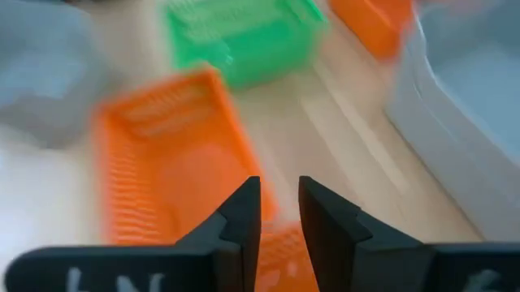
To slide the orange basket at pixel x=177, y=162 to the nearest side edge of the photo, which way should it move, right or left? left
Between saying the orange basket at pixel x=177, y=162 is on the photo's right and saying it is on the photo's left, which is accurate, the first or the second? the second
